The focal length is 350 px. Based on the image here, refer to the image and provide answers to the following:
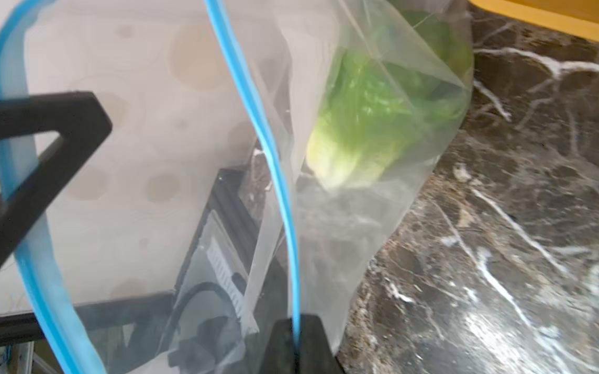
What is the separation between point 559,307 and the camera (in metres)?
0.257

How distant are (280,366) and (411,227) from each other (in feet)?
0.942

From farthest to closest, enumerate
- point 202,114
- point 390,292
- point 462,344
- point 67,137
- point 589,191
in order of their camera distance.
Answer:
point 202,114 > point 390,292 > point 462,344 > point 589,191 > point 67,137

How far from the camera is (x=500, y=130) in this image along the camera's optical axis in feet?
0.936

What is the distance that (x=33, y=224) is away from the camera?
122 mm

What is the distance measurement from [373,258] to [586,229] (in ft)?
0.596

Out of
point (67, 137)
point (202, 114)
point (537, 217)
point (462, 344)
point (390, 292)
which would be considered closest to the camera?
point (67, 137)

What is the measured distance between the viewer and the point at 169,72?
49.1 centimetres

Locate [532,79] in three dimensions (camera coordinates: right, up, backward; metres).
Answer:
(0.182, 0.080, -0.267)

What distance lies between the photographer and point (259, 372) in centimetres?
7.9

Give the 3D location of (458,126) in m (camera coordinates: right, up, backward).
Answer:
(0.139, 0.051, -0.305)

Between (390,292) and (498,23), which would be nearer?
(498,23)

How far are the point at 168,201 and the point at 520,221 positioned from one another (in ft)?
1.702

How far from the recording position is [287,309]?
43.3 centimetres

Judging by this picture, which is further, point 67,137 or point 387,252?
point 387,252

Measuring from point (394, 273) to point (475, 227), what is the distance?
93 mm

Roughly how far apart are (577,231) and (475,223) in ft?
0.222

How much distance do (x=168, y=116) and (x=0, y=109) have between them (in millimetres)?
440

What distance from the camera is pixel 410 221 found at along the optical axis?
34.5 cm

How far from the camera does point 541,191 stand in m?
0.264

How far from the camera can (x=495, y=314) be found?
289 mm

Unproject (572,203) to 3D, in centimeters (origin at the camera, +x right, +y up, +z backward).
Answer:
(19.1, -0.9, -25.0)

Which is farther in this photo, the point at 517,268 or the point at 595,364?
the point at 517,268
